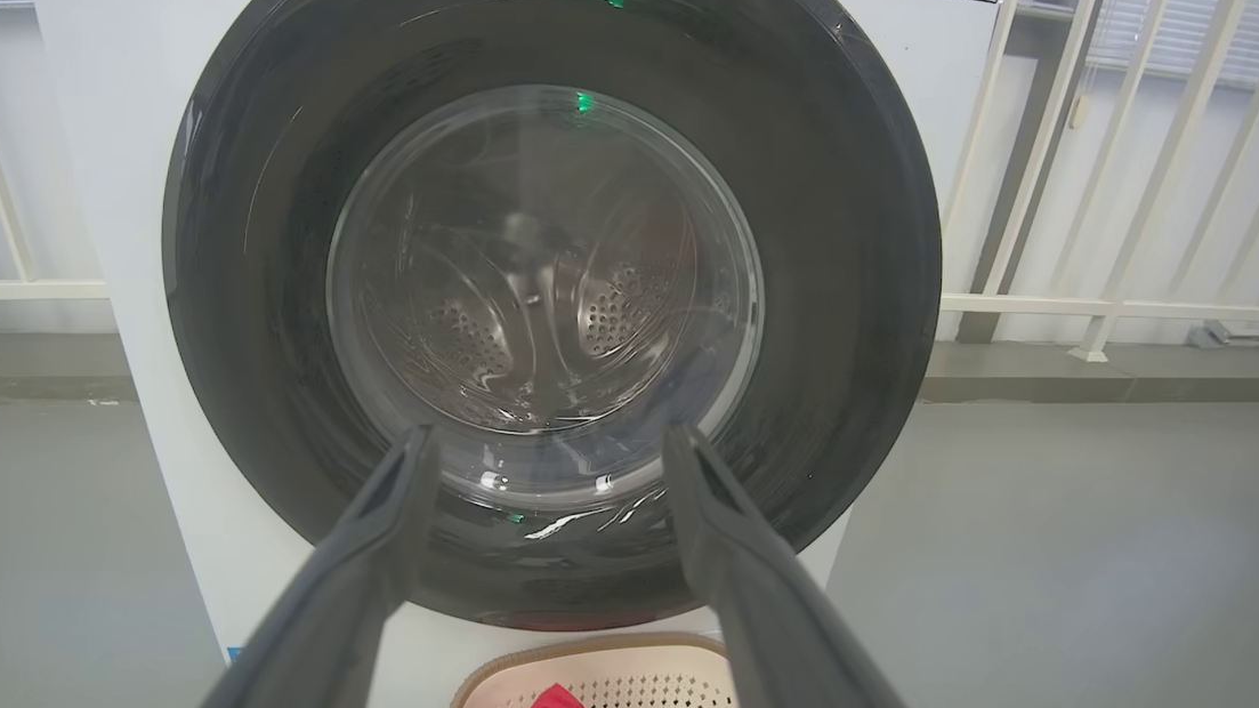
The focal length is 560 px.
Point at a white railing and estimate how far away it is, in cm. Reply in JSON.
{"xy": [25, 288], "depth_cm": 124.4}
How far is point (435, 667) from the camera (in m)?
0.562
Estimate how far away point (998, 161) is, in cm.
143.4
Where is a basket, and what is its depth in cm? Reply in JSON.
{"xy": [648, 682], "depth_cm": 56.7}
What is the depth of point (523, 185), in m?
0.397
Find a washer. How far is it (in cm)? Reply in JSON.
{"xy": [507, 191], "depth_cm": 40.0}
